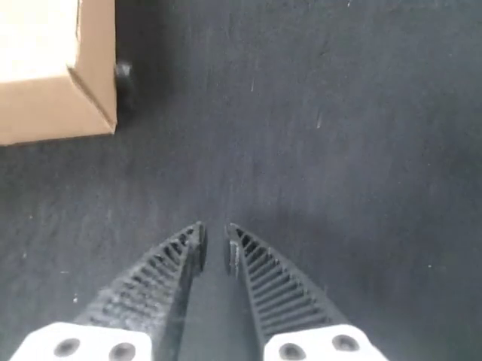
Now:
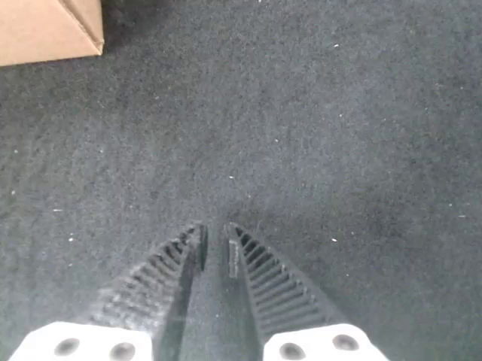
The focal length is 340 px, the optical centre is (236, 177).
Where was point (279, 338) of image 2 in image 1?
on the gripper
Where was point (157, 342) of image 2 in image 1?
on the gripper
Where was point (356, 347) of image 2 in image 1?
on the gripper
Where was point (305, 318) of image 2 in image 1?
on the gripper
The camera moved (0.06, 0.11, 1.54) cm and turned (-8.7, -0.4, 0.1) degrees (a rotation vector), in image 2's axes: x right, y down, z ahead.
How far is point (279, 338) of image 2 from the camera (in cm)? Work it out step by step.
In image 1: it moves with the camera, so can't triangulate
Estimated depth ≈ 7.8 cm
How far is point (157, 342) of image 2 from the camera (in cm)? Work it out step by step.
In image 1: it moves with the camera, so can't triangulate
Estimated depth ≈ 8.1 cm
